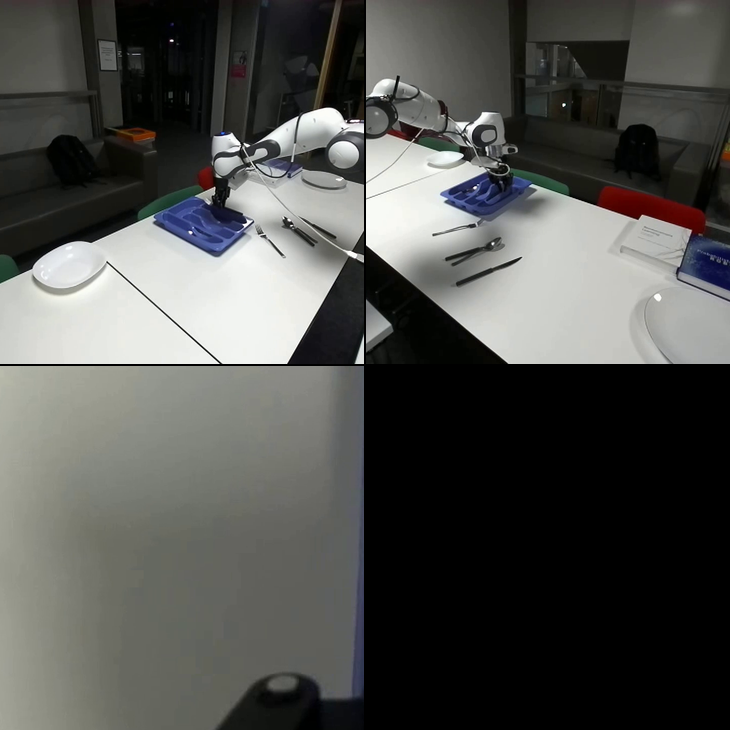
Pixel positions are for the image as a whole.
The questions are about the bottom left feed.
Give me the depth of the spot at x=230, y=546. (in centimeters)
23.4 cm.

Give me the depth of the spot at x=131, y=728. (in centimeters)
26.9 cm.

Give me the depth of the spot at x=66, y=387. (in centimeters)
23.7 cm.

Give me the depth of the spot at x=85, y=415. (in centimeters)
23.7 cm.

